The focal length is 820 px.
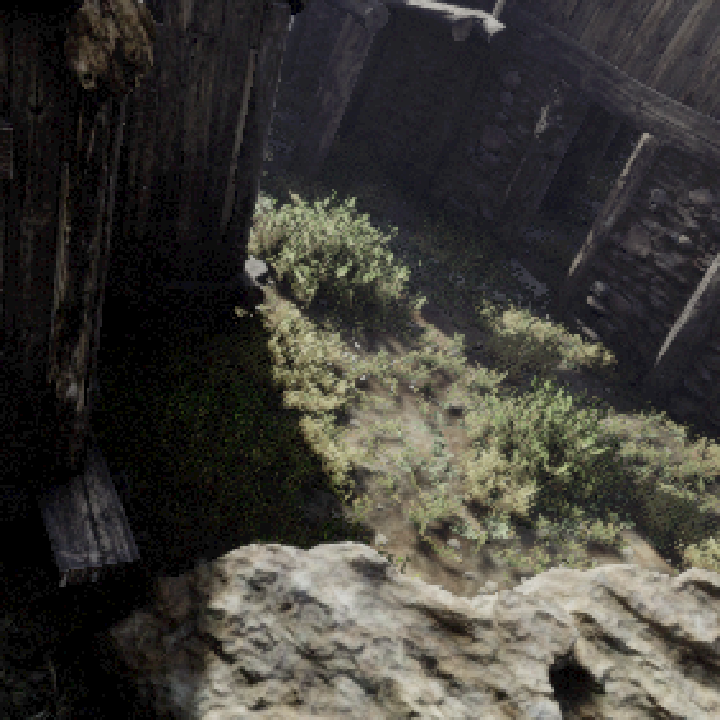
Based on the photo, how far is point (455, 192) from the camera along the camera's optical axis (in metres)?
12.4

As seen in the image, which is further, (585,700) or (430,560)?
(430,560)

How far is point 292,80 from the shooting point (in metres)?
16.1

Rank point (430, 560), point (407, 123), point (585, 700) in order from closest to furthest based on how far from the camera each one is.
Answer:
1. point (585, 700)
2. point (430, 560)
3. point (407, 123)

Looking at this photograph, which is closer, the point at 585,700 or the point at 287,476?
the point at 585,700

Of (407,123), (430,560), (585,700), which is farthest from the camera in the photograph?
(407,123)

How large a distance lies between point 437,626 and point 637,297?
6.79 metres

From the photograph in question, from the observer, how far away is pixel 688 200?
9626 mm

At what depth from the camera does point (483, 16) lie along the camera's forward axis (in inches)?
464

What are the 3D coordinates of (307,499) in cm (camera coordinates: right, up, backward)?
(-43, -110, -625)

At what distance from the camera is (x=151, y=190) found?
21.7 ft

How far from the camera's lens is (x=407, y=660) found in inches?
157

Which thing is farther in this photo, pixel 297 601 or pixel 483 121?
pixel 483 121

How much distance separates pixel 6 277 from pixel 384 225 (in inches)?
319

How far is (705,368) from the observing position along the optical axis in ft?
30.6

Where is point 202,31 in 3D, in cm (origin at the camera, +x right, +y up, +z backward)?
(-121, 239, -620)

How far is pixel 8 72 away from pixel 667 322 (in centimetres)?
797

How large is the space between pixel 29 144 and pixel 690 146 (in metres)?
7.85

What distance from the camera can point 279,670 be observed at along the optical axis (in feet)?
12.6

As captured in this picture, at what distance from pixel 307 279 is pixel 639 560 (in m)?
4.16

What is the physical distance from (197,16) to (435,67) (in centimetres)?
749

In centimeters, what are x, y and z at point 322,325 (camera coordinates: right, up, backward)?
(-44, 32, -866)

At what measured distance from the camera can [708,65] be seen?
960 cm
